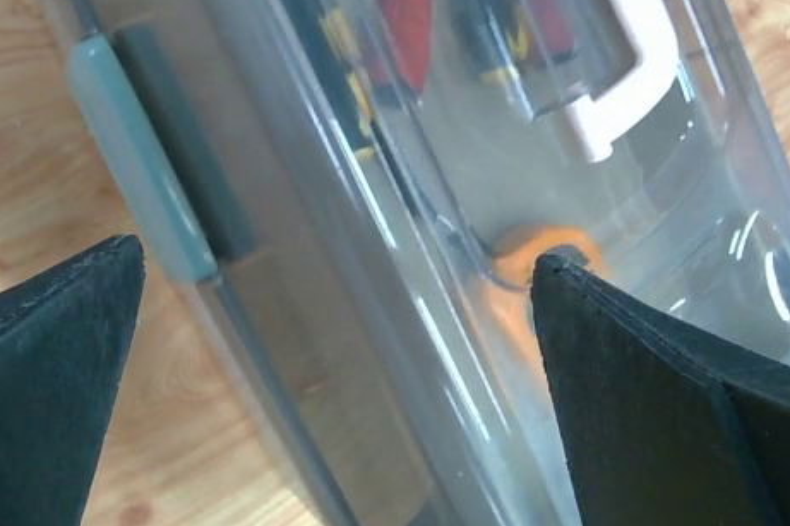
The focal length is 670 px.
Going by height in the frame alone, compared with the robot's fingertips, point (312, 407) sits lower.
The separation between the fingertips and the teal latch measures 10.5 centimeters.
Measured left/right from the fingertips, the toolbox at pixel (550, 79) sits 6.5 centimeters right.
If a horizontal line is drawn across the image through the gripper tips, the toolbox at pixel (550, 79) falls above it.
